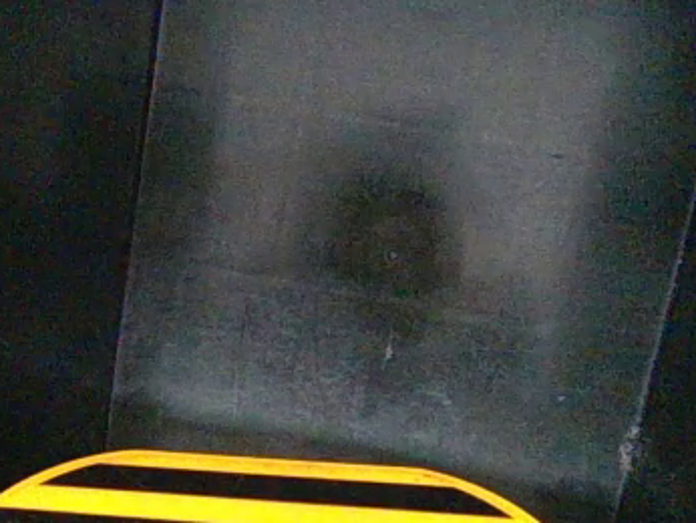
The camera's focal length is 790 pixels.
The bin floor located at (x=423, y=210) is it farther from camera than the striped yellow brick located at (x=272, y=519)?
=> yes
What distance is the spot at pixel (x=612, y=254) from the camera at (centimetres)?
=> ~14.5 centimetres
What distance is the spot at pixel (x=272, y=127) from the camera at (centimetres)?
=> ~14.4 centimetres
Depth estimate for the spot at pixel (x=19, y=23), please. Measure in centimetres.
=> ~9.0 centimetres
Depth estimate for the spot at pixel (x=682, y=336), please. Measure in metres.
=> ~0.139 metres
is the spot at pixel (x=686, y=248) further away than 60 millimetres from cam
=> yes
